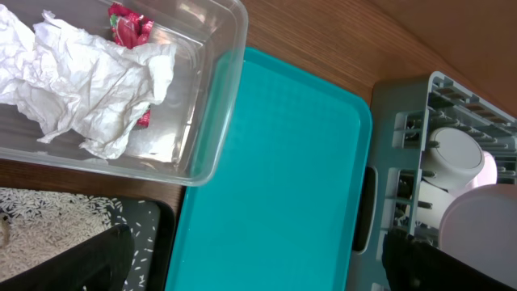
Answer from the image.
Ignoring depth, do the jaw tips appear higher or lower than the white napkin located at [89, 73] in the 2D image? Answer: Lower.
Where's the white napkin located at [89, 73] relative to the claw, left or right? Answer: Left.
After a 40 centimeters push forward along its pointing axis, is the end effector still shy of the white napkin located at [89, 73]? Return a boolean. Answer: False
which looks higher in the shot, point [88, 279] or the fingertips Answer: The fingertips.
